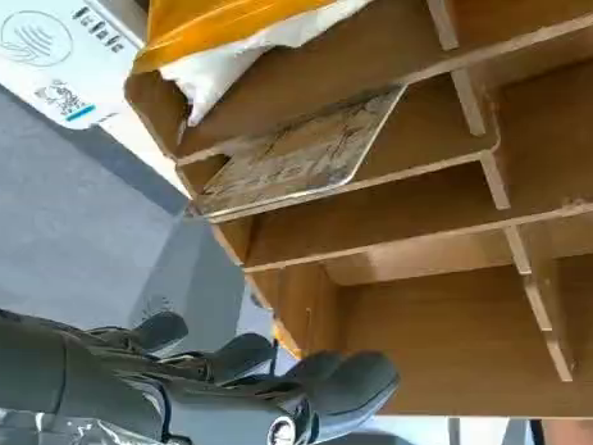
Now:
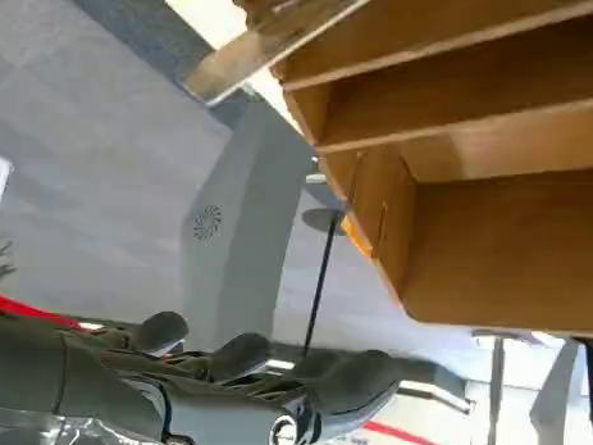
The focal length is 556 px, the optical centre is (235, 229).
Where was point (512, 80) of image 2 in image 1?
[394, 212]
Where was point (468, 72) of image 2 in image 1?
[361, 204]
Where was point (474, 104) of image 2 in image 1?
[367, 231]
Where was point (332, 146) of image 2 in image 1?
[256, 267]
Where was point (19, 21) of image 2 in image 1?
out of view
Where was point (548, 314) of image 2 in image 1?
[453, 395]
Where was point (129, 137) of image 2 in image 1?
[74, 229]
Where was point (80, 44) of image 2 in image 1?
[22, 141]
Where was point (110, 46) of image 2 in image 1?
[53, 143]
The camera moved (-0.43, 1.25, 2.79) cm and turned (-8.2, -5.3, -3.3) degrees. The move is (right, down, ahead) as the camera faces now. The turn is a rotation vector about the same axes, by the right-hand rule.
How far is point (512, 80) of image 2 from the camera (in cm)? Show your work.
In image 1: (394, 212)
Lens distortion: small
Without the rotation = (394, 212) rotated by (8.2, 5.3, 3.3) degrees = (457, 141)
Disparity in y = 141 - 80 = 61 px
Pixels from centre = 141 - 229 = -88 px
Depth = (focal length * move down - pixels from centre * move ahead) / disparity = (556 * 1.25 - (-88) * 2.79) / 61 = (695 - (-245.52)) / 61 = 940.52 / 61 = 15.4 cm
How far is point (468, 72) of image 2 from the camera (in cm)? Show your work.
In image 1: (361, 204)
Lens distortion: small
Without the rotation = (361, 204) rotated by (8.2, 5.3, 3.3) degrees = (423, 131)
Disparity in y = 131 - 72 = 59 px
Pixels from centre = 131 - 229 = -98 px
Depth = (focal length * move down - pixels from centre * move ahead) / disparity = (556 * 1.25 - (-98) * 2.79) / 59 = (695 - (-273.42)) / 59 = 968.42 / 59 = 16.4 cm
